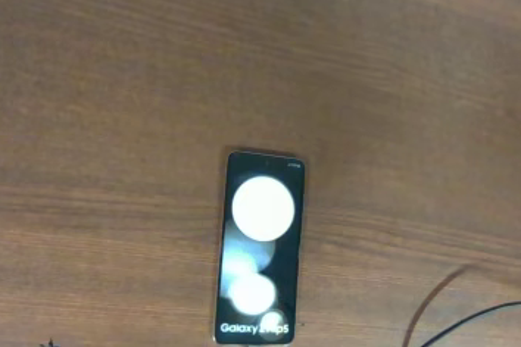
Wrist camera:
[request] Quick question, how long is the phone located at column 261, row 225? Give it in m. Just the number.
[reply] 0.165
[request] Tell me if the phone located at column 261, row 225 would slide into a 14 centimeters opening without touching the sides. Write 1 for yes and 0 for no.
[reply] 1
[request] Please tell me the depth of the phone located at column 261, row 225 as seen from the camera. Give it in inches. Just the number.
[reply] 16.4
